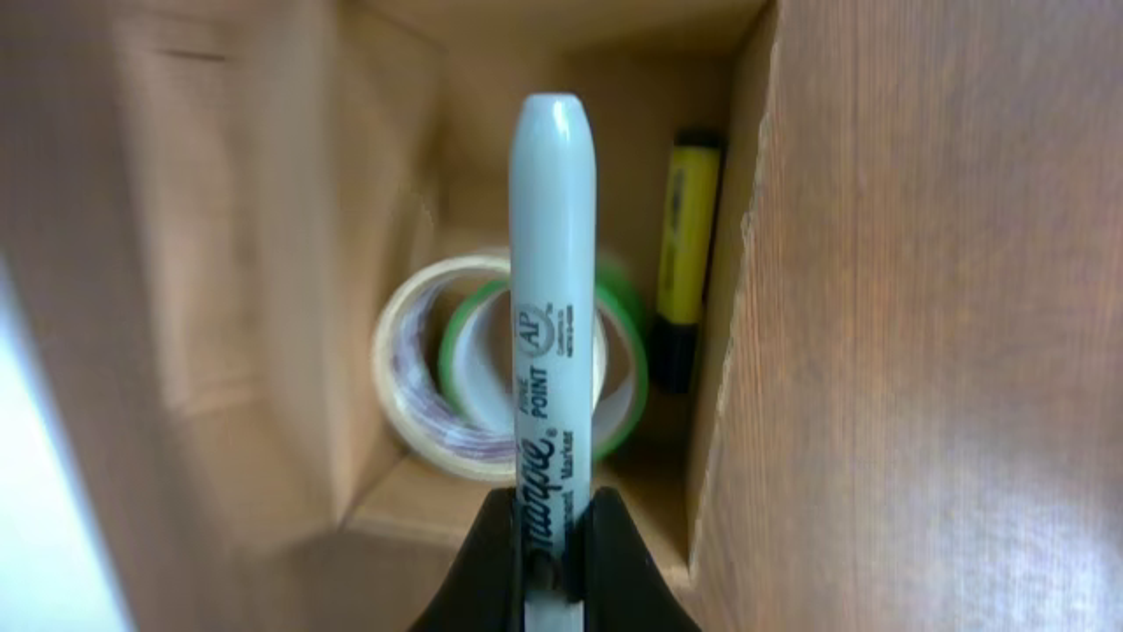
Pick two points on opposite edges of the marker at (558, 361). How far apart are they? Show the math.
Physical size ≈ 1.1 cm
Opposite edges: (512, 363), (591, 361)
Size in the image = sqrt((591 - 512)^2 + (363 - 361)^2) = 79 px
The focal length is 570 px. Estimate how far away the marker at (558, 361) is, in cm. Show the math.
Depth = focal length * physical size / size in the image = 570 * 1.1 / 79 = 7.9 cm
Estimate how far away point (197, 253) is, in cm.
30.6
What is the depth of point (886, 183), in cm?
24.1
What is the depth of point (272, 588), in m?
0.363
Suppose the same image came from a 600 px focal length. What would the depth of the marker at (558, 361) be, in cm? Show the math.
Depth = focal length * physical size / size in the image = 600 * 1.1 / 79 = 8.4 cm
